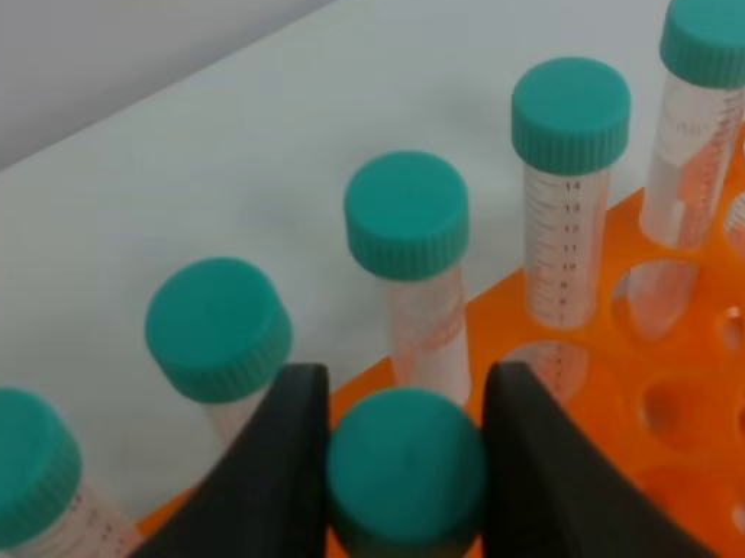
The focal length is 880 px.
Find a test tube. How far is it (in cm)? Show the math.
Position in the image: (405, 487)
Edges: (328, 473), (484, 473)
Size in the image = 484 − 328 = 156 px
True size ≈ 1.8 cm
Distance = focal length × true size / size in the image = 880 × 1.8 / 156 = 10.2 cm
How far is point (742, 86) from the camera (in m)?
0.139
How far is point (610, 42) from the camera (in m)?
0.391
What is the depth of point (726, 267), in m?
0.180
